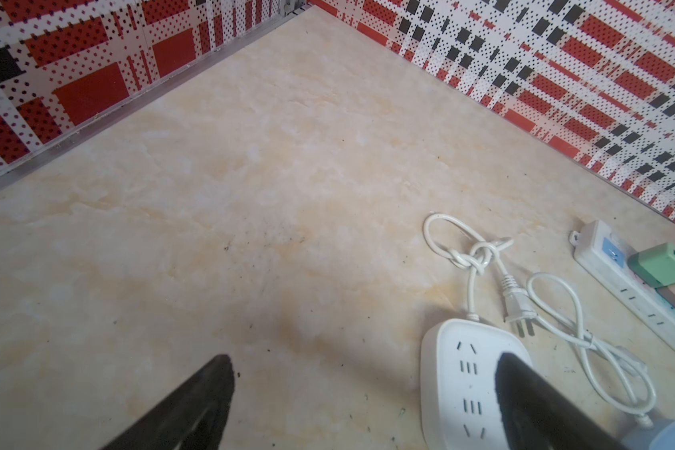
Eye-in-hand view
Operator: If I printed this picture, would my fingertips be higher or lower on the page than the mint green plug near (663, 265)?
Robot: Lower.
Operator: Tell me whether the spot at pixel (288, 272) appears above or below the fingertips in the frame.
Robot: Above.
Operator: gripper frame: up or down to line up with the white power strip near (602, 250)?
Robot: Down.
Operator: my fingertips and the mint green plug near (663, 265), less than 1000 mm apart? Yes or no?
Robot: Yes.
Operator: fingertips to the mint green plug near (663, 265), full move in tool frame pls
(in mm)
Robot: 377 mm right, 115 mm down and 212 mm forward.
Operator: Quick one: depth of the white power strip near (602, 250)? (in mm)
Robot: Approximately 365 mm.
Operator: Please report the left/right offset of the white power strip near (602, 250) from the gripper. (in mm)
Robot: 325 mm right.
